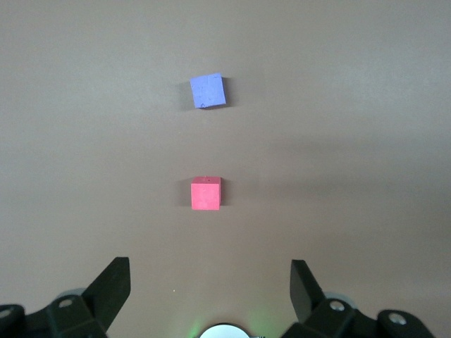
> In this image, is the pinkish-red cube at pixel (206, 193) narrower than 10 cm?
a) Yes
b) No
a
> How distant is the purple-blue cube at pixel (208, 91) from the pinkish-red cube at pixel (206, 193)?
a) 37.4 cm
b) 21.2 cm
b
